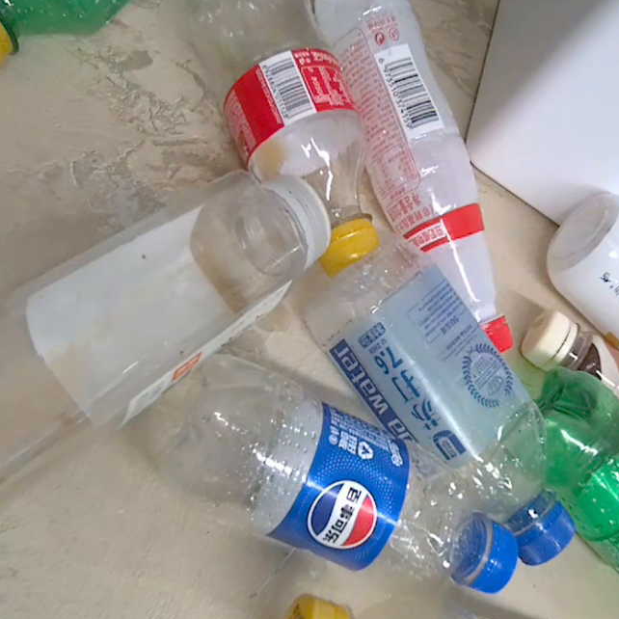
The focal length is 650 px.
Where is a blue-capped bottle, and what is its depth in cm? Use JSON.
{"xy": [296, 462], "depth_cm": 23.4}
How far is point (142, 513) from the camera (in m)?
0.258
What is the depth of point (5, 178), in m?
0.273
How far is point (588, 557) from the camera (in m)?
0.363
